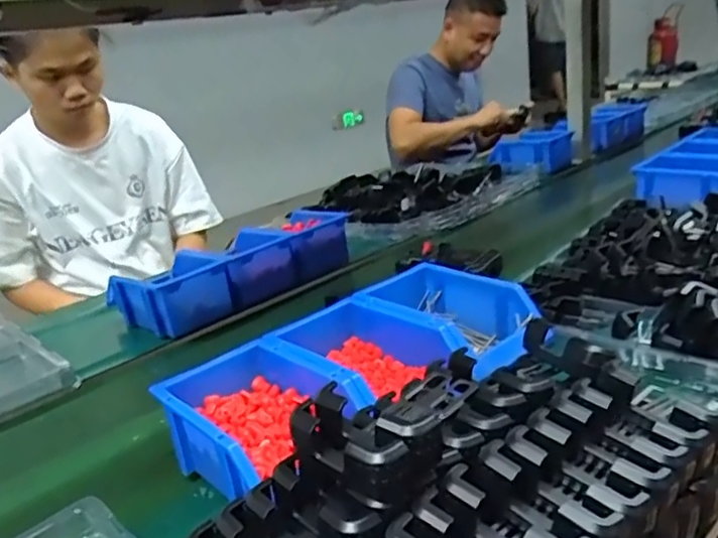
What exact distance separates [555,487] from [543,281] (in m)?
0.40

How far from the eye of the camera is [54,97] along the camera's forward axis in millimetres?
1226

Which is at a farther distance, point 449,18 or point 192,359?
point 449,18

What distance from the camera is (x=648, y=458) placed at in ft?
1.32

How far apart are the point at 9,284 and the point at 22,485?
0.90m

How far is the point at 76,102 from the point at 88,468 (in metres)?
0.85

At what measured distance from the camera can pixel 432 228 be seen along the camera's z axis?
1.17 metres

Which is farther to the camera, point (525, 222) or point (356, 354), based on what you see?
point (525, 222)

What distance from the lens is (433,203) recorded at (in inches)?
49.46

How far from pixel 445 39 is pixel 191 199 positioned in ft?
3.49

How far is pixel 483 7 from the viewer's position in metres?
1.98

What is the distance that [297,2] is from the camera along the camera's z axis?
0.68m

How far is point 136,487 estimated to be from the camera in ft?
1.92

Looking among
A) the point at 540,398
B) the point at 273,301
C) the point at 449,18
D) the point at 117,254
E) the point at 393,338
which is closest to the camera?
the point at 540,398

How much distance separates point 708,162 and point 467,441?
942mm

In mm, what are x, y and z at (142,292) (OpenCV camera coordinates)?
(-295, 32, 859)

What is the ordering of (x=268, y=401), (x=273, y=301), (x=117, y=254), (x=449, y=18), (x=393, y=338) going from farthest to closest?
(x=449, y=18)
(x=117, y=254)
(x=273, y=301)
(x=393, y=338)
(x=268, y=401)

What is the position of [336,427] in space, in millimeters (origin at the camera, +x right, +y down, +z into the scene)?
(-15, 108, 428)

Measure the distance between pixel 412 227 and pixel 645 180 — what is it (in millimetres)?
422

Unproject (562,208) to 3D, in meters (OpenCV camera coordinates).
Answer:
(0.460, -0.138, 1.428)

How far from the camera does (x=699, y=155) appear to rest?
3.834ft

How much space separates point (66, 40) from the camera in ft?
3.73

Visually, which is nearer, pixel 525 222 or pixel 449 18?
pixel 525 222
